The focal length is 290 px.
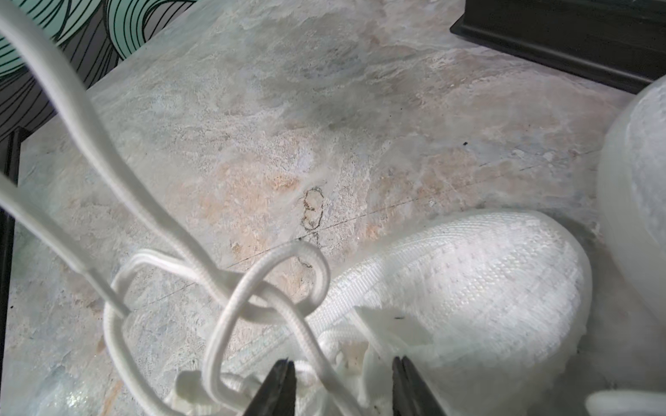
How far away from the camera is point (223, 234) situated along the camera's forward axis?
0.766 ft

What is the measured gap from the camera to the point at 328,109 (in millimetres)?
258

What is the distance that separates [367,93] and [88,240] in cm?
30.3

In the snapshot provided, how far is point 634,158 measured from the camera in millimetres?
126

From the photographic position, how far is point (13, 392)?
0.765 feet

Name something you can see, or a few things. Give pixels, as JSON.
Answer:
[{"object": "loose knot", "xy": [270, 297]}]

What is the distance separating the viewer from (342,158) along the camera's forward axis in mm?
225

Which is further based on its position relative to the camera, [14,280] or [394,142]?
[14,280]

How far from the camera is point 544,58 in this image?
0.194 m

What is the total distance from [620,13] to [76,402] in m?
0.403

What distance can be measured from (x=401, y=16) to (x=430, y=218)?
0.208 m

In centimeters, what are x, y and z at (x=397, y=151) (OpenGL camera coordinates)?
(4.8, 3.8, -21.0)

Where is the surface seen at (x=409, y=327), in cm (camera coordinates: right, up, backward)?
(3.3, -4.8, -12.3)

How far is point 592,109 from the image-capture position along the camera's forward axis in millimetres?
173

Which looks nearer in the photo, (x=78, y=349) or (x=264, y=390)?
(x=264, y=390)

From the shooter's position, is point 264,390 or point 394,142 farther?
point 394,142

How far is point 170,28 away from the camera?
48.0cm

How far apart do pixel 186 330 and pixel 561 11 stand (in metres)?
0.306
